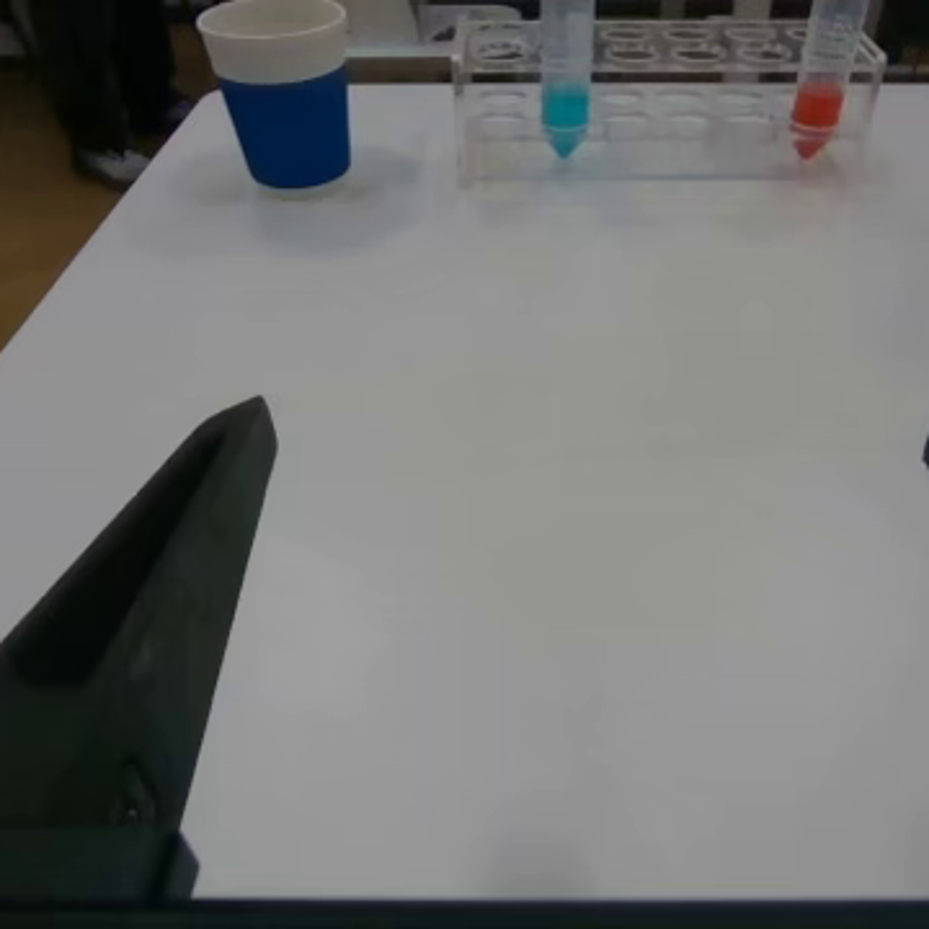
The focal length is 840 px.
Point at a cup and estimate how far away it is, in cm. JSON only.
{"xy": [277, 39], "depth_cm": 41.2}
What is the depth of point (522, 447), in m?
0.329
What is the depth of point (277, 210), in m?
0.472
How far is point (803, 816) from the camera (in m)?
0.225
